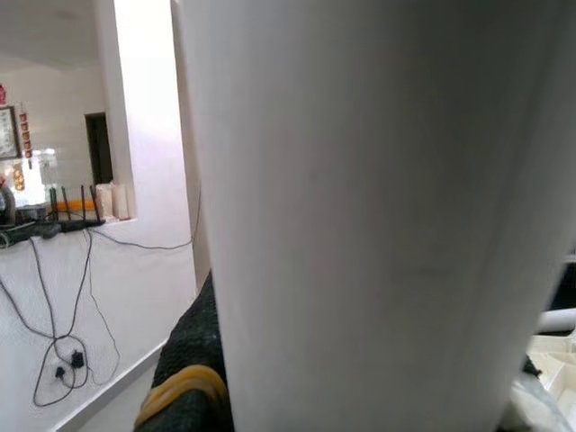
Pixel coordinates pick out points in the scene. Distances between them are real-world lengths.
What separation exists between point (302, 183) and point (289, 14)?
22 mm

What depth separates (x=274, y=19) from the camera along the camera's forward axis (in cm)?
4.3

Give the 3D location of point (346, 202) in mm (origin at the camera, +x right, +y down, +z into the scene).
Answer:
(8, -1, 50)

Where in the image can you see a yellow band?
(189,378)

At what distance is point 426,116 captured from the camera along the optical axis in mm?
44

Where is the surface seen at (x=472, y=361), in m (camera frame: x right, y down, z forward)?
(0.030, 0.025, 0.059)

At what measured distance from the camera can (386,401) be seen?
5.8 cm

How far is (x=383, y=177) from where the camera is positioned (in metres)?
0.049

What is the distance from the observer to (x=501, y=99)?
0.043 metres

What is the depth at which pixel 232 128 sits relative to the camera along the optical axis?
0.054 meters

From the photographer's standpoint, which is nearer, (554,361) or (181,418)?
(181,418)

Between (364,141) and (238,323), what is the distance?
0.121ft

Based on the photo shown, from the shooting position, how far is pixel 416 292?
0.053 m

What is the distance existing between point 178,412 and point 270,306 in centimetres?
2.2

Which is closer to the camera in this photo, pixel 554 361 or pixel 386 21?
pixel 386 21

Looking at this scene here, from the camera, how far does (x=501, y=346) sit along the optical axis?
60 mm

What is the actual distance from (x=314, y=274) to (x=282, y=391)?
0.067ft

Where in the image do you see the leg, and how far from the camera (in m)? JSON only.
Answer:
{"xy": [360, 217], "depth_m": 0.050}
